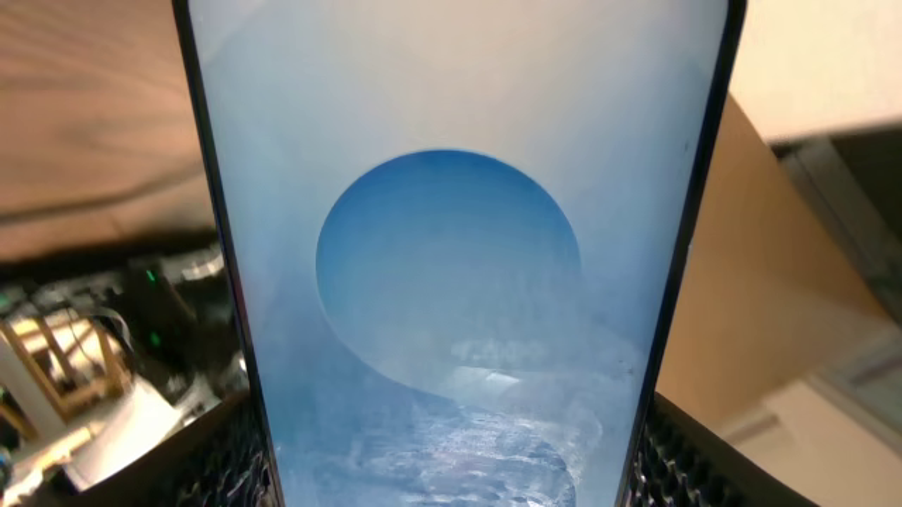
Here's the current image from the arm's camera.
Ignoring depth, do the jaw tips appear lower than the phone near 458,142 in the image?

yes

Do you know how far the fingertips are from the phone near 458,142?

roughly 5.7 centimeters

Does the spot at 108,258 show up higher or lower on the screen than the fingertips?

higher

